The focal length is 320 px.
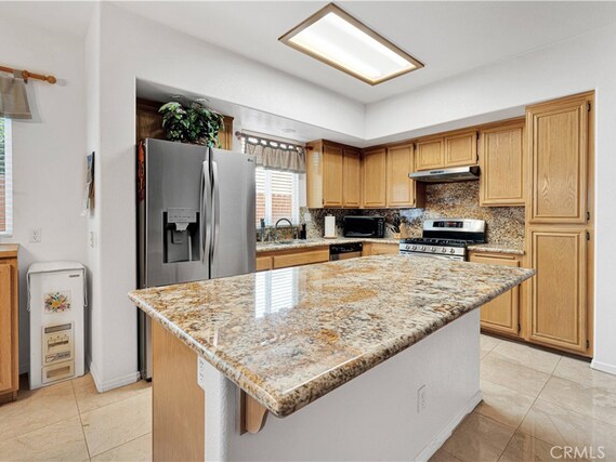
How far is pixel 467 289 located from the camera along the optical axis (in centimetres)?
127

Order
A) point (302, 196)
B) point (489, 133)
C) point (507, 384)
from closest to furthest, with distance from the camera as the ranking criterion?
1. point (507, 384)
2. point (489, 133)
3. point (302, 196)

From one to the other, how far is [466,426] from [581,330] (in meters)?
1.64

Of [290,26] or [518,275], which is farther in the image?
[290,26]

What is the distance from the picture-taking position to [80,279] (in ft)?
8.11

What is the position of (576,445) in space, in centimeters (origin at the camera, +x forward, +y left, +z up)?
(175, -147, -117)

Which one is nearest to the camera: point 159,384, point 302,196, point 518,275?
point 159,384

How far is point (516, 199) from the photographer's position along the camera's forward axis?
336cm

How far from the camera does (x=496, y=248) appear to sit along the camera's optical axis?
3.29 m

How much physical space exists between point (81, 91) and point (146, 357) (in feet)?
7.49

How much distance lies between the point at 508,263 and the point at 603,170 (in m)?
1.07

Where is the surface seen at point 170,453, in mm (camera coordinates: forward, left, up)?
(1126, 478, -776)

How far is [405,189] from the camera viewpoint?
4.31 meters

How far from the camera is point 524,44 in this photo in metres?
2.81

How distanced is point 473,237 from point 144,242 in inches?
139

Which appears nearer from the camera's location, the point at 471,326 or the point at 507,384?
the point at 471,326

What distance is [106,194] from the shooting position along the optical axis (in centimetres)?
231

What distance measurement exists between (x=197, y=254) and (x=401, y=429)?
1.90m

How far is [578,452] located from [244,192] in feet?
9.03

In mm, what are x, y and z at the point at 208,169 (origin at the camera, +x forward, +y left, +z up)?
(2608, 803, 499)

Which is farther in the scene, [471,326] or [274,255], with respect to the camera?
[274,255]

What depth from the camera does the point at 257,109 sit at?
3151 mm

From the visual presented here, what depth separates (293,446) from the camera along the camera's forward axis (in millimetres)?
998
